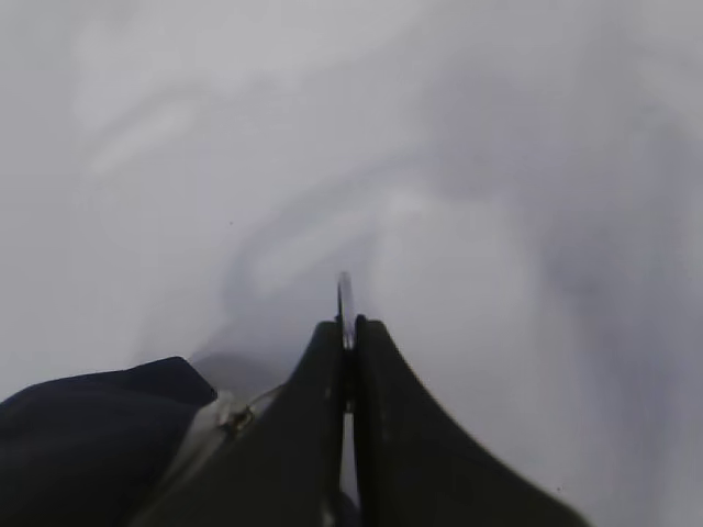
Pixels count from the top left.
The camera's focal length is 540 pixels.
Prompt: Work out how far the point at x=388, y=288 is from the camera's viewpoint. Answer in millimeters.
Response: 242 millimeters

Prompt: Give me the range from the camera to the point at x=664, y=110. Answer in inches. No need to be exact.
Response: 9 inches

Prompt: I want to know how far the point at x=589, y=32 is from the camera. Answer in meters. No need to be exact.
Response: 0.24 meters

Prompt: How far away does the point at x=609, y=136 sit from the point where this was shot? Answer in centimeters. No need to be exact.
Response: 23 centimeters

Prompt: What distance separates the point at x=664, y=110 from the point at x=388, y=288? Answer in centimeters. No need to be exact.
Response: 14 centimeters

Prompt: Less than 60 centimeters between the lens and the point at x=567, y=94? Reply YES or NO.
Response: YES

